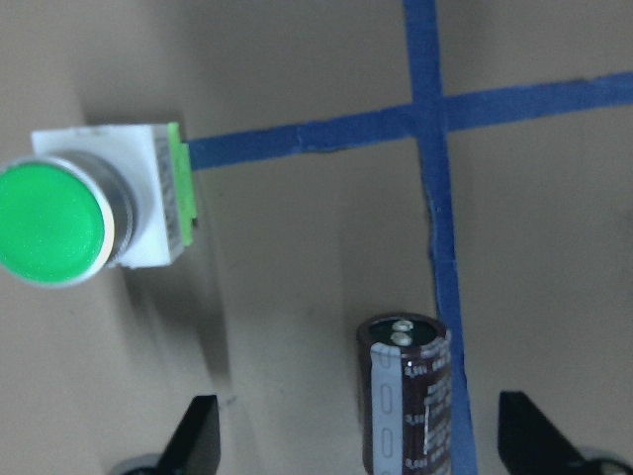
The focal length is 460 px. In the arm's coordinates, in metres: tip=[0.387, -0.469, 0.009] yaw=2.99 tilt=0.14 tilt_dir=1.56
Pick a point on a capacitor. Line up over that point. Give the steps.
Capacitor: at (403, 346)
Where the gripper would land: (354, 403)
Offset right in the image ≈ 0.013 m
Offset up in the image ≈ 0.030 m
Image right, in the arm's axes = (cos(yaw), sin(yaw)) = (cos(2.99), sin(2.99)) = (-0.989, 0.151)
Image up, in the arm's axes = (-sin(yaw), cos(yaw)) = (-0.151, -0.989)
Move = offset right · image right + offset up · image up = 0.013 · (-0.989, 0.151) + 0.030 · (-0.151, -0.989) = (-0.017, -0.028) m
New position = tip + move = (0.387, -0.469) + (-0.017, -0.028) = (0.370, -0.497) m
Length of the move = √((-0.017)² + (-0.028)²) = 0.033 m
Lined up to begin with (within 0.02 m)? 0.033 ≥ 0.02, so no
